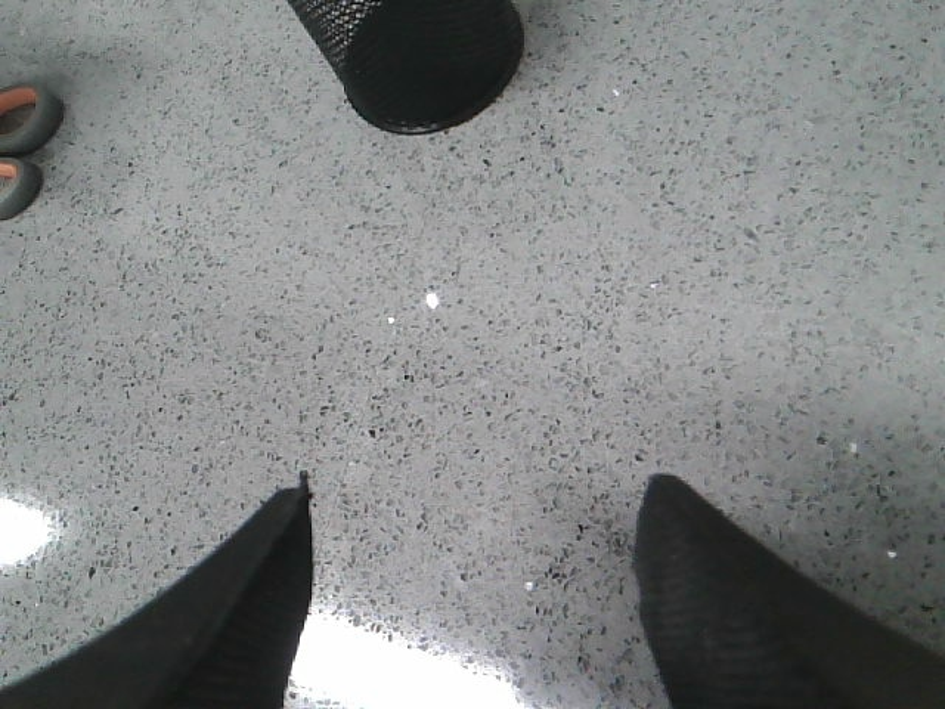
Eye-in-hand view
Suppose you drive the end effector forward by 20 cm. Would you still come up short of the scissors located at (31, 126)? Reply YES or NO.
YES
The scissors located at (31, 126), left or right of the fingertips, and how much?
22.0 cm to the left
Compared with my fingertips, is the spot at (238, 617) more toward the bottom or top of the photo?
bottom
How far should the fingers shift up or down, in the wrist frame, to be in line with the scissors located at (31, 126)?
4.2 cm up
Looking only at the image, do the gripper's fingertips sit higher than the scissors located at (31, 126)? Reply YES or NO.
NO
